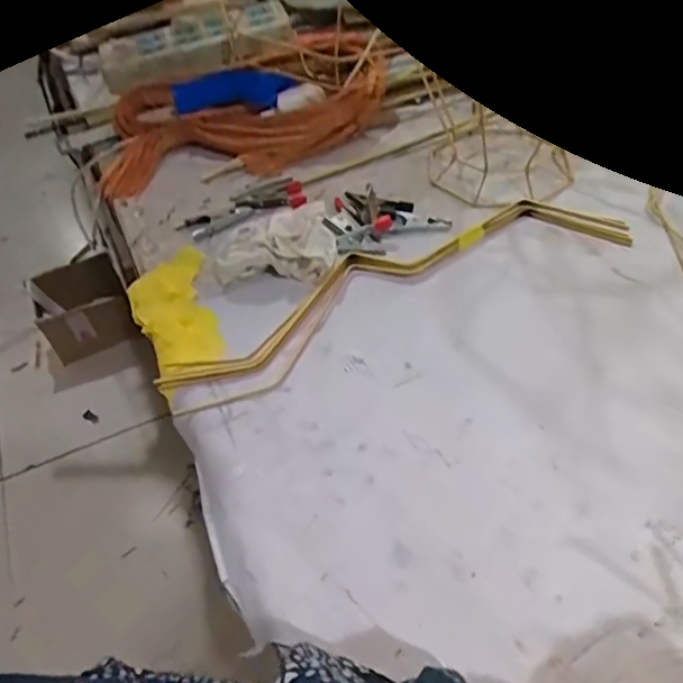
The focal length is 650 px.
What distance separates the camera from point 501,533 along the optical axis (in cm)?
39.7

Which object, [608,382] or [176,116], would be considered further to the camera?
[176,116]

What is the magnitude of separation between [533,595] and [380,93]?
1.848ft

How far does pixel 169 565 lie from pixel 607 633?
109.4 centimetres

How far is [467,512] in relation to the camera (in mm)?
406

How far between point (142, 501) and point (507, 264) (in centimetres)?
103.1

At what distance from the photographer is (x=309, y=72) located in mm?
761

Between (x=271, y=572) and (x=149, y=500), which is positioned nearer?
(x=271, y=572)

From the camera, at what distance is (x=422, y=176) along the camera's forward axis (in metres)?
0.67

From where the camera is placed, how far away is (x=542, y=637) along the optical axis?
1.159 ft

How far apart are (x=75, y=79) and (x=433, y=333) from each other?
0.73 m

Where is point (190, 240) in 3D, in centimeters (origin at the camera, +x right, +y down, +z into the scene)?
(-14.3, -9.5, 62.0)

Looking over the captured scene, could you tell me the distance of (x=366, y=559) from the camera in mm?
393

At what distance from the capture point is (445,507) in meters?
0.41

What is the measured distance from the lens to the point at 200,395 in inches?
19.22

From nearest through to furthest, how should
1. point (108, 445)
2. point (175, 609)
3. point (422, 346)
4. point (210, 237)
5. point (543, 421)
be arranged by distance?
point (543, 421) < point (422, 346) < point (210, 237) < point (175, 609) < point (108, 445)

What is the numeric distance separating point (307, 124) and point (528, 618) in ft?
1.75

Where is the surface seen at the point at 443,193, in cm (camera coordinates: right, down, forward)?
(10.1, -14.7, 65.0)

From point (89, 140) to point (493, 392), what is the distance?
58.3 cm

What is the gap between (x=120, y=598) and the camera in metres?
1.26

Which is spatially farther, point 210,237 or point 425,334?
point 210,237

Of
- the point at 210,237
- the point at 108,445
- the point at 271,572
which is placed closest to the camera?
the point at 271,572

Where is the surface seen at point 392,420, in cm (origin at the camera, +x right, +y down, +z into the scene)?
(3.6, 5.6, 46.0)
